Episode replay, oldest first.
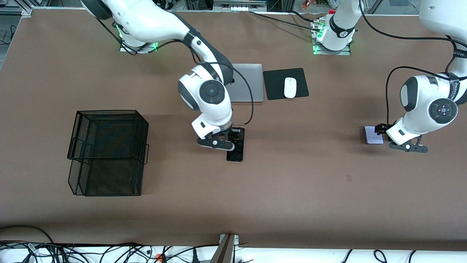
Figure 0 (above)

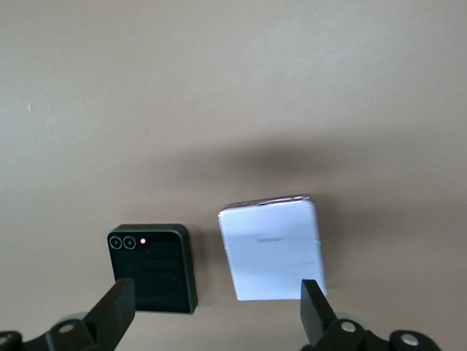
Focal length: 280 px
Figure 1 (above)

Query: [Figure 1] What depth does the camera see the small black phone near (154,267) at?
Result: approx. 24.9 centimetres
